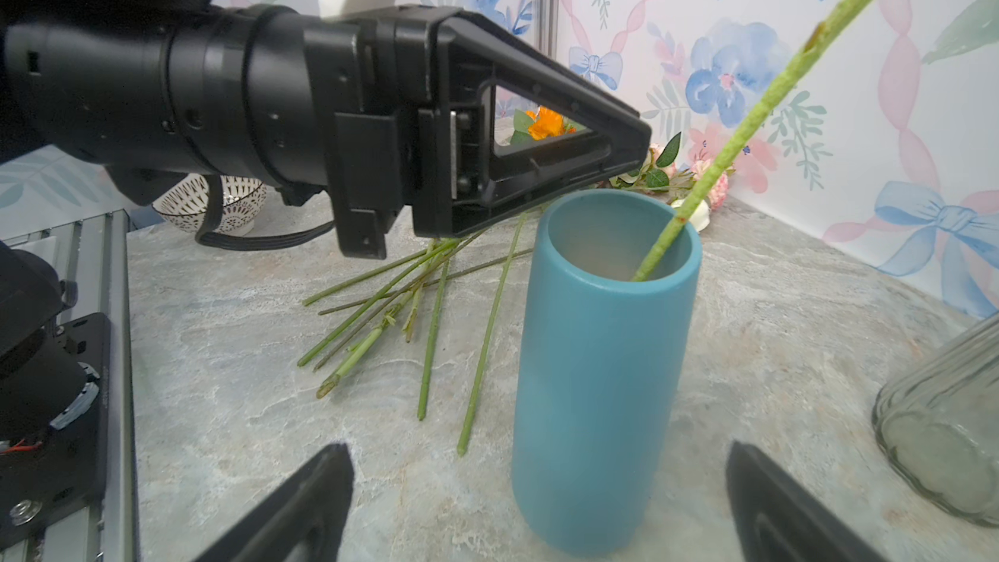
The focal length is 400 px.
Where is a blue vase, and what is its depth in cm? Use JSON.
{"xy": [607, 328], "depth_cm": 15.6}
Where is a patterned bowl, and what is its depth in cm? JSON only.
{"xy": [180, 204], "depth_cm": 48.6}
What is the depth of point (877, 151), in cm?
48.1
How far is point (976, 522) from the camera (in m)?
0.287
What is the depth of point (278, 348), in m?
0.383
